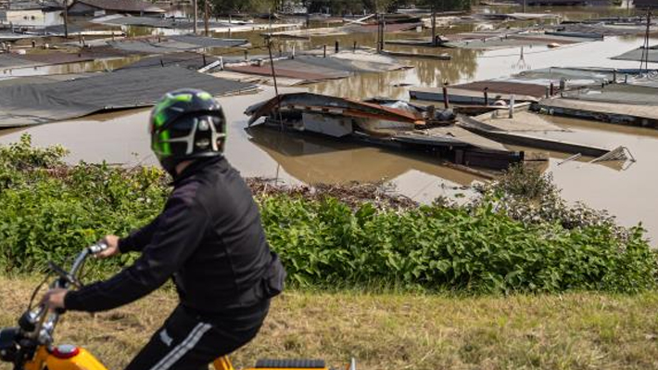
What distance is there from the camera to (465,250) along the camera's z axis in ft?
25.6

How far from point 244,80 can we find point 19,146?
1722cm

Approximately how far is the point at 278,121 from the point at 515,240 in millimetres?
15394

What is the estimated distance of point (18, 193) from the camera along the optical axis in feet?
34.1

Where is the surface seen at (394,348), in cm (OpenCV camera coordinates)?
(45, 111, 504)

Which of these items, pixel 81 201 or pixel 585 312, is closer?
pixel 585 312

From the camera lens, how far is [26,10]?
75.3 metres

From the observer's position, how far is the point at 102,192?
11.4 metres

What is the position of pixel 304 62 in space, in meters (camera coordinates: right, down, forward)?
(-1.26, -6.25, 37.07)

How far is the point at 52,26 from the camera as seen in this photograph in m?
55.3

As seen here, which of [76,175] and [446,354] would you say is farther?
[76,175]

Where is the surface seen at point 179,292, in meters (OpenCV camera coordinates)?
(-0.63, 0.45, 3.11)

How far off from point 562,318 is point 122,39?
4734 cm

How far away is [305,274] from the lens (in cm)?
755

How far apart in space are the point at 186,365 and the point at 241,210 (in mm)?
703

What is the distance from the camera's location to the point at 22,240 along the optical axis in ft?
26.7

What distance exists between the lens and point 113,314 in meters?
5.76

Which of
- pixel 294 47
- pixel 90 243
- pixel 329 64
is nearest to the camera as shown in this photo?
pixel 90 243

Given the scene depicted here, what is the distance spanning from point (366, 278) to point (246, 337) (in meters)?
4.55

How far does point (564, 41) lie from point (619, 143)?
32830 mm

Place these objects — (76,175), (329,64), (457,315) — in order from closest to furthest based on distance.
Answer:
1. (457,315)
2. (76,175)
3. (329,64)

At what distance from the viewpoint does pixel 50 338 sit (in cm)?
320

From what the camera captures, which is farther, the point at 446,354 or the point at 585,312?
the point at 585,312
